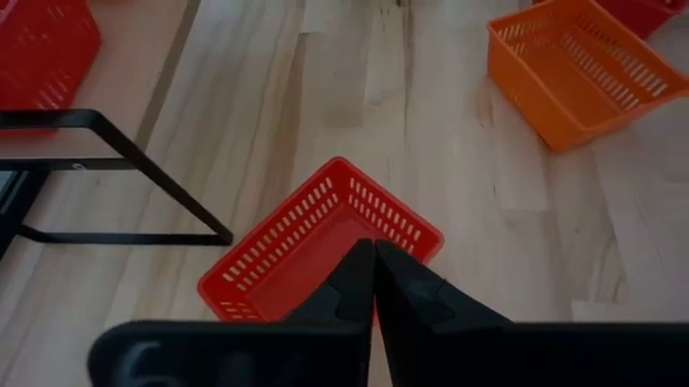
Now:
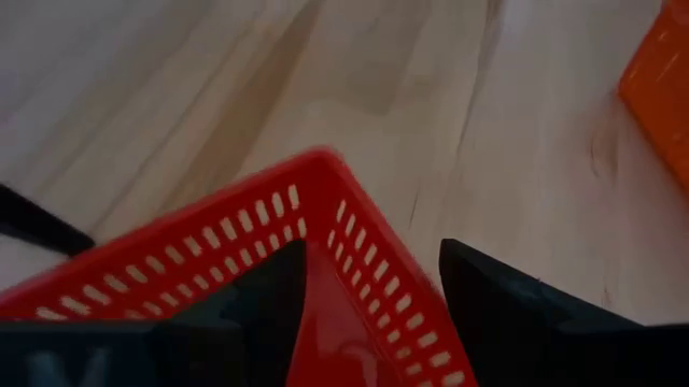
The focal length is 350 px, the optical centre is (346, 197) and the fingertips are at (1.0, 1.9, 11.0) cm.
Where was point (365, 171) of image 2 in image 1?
[357, 160]
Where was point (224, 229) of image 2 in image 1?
[298, 209]
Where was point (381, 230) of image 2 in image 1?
[374, 186]
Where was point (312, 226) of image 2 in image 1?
[340, 195]
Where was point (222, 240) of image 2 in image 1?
[298, 215]
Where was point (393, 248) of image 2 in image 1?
[386, 196]
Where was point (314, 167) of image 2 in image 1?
[336, 166]
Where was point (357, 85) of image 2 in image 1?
[338, 113]
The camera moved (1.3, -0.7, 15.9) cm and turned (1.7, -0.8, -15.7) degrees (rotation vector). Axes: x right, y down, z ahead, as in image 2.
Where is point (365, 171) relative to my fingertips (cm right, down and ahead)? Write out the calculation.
In image 1: (357, 160)
Lens distortion: small
Corrected for the turn = (357, 160) rotated by (-1.7, 0.8, 15.7) degrees = (370, 175)
Disparity in x = 370 - 365 = 5 px, too small to triangulate
Depth ~ 19.5 cm
Right of the camera = (x - centre x) * depth / focal length = (365 - 346) * 19.5 / 350 = 1.1 cm
Down from the camera = (y - centre y) * depth / focal length = (171 - 197) * 19.5 / 350 = -1.4 cm
Offset = (right, down, depth) - fingertips = (1.1, -1.4, 19.5) - (1.0, 1.9, 11.0) = (0.1, -3.3, 8.5) cm
Between the fingers? no
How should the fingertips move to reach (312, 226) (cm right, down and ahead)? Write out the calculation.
In image 1: (340, 195)
Lens distortion: small
Corrected for the turn = (340, 195) rotated by (-1.7, 0.8, 15.7) degrees = (344, 204)
Disparity in x = 344 - 312 = 32 px
Pixels from centre = 344 - 346 = -2 px
Depth = (focal length * move right - pixels from centre * move ahead) / disparity = (350 * 1.3 - (-2) * 15.9) / 32 = (455 - (-31.8)) / 32 = 486.8 / 32 = 15.2 cm
Right of the camera = (x - centre x) * depth / focal length = (312 - 346) * 15.2 / 350 = -1.5 cm
Down from the camera = (y - centre y) * depth / focal length = (226 - 197) * 15.2 / 350 = 1.3 cm
Offset = (right, down, depth) - fingertips = (-1.5, 1.3, 15.2) - (1.0, 1.9, 11.0) = (-2.5, -0.6, 4.2) cm
Between the fingers? no
